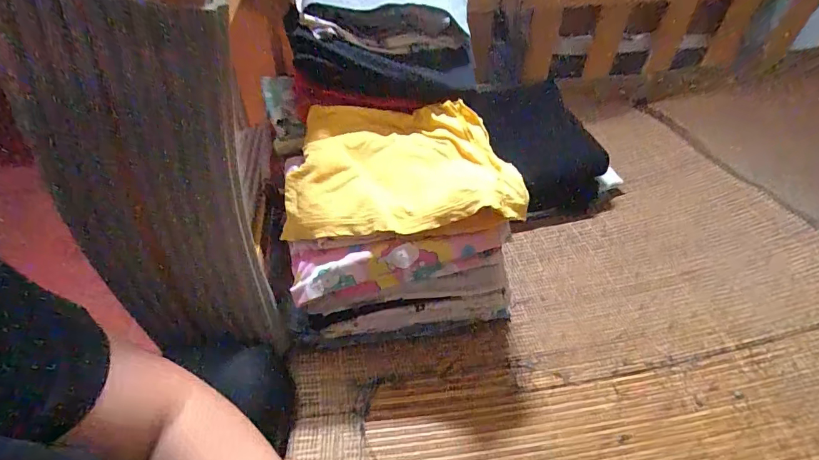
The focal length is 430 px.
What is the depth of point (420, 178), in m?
0.478
